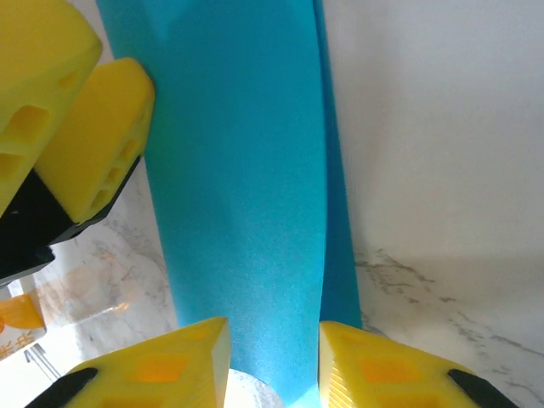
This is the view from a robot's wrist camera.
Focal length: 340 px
Q1. how far in front of the tool tip is the paper near (246, 187), along the approach
Report lengths in cm.
A1. 3.5

Q2. How much left-right adjustment before the fingers are lined up with the paper near (246, 187) (cm)?
A2. left: 0.9

